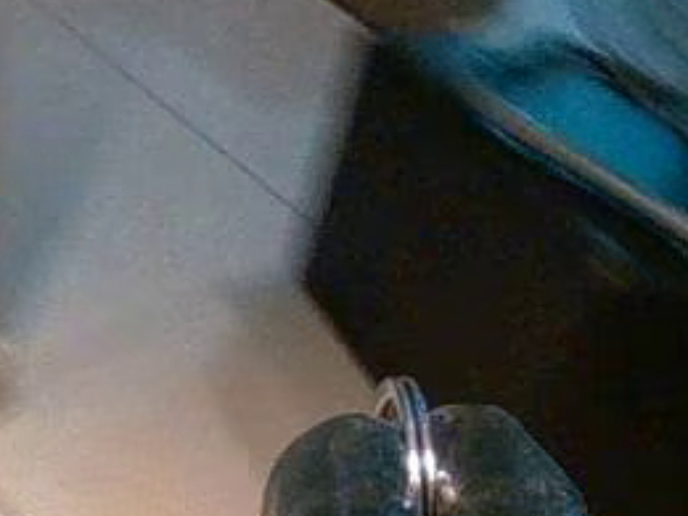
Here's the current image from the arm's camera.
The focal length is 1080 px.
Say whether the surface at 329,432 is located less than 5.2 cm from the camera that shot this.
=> No.
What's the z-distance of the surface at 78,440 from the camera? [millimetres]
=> It's roughly 924 mm from the lens.
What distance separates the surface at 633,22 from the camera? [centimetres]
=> Depth: 101.6 cm.
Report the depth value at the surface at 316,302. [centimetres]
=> It's 114.8 cm away.
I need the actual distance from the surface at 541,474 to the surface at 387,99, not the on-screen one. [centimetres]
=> The distance is about 95.2 cm.
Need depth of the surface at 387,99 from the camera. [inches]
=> Looks like 40.1 in.
